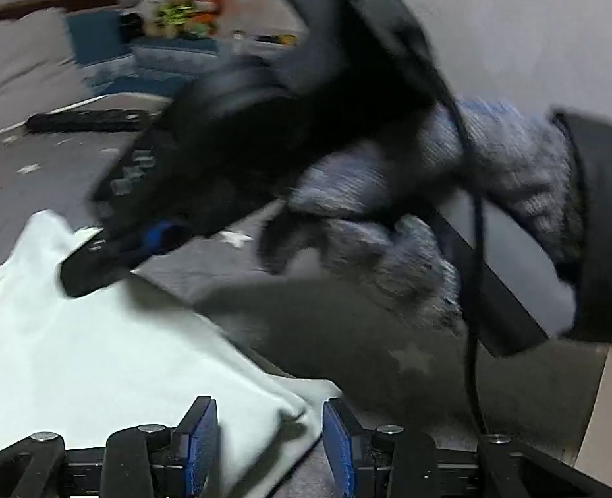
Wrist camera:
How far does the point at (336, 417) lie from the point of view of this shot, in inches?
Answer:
4.9
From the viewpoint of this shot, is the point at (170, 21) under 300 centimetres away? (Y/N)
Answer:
Y
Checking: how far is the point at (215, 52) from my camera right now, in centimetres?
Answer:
173.3
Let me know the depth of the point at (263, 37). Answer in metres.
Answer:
1.645
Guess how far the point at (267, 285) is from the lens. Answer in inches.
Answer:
11.9
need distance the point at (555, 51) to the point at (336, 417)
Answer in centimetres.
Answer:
145.9
